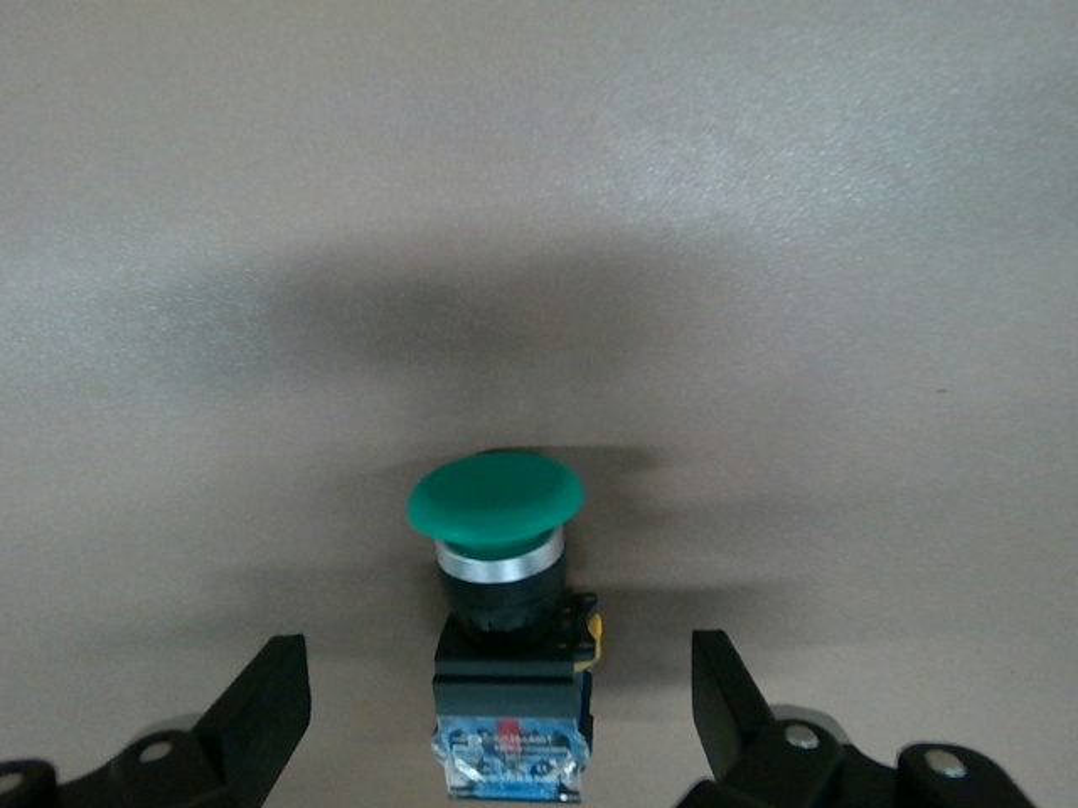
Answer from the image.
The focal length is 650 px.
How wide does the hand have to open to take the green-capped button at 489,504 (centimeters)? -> Approximately 3.8 centimeters
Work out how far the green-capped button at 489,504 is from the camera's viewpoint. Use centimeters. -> Approximately 14.1 centimeters
